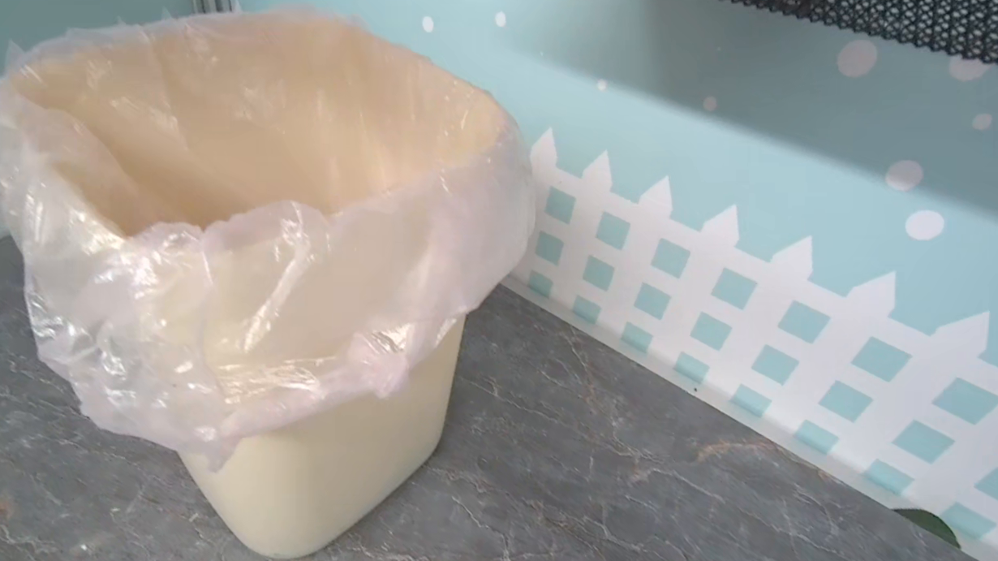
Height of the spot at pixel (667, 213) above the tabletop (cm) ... 12.1
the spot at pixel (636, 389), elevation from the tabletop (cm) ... 0.0
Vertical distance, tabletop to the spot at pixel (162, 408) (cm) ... 23.7
